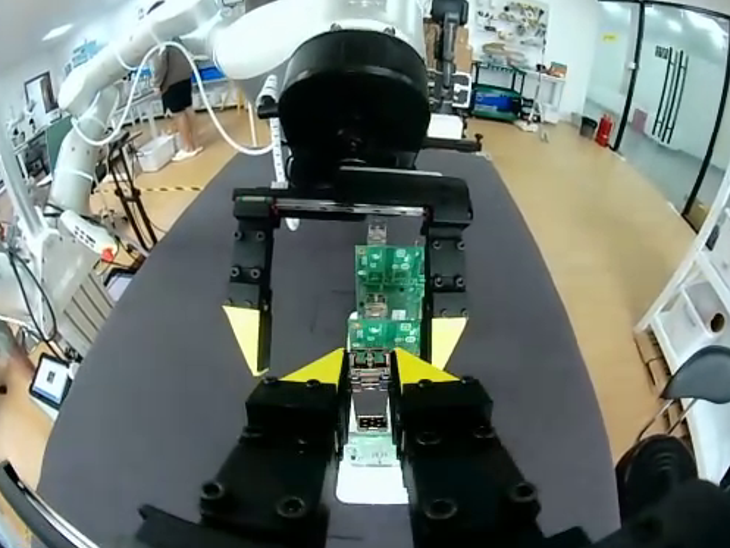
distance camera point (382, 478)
approx. 0.8 feet
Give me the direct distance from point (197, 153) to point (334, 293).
approx. 10.2 feet
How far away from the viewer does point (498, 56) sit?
approx. 9.6 feet
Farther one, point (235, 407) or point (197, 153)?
point (197, 153)
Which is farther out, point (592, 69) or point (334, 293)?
point (592, 69)
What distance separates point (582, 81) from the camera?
approx. 9.7 feet
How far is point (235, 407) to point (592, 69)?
approx. 16.8 feet
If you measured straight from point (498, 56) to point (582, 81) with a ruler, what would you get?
approx. 4.6 feet
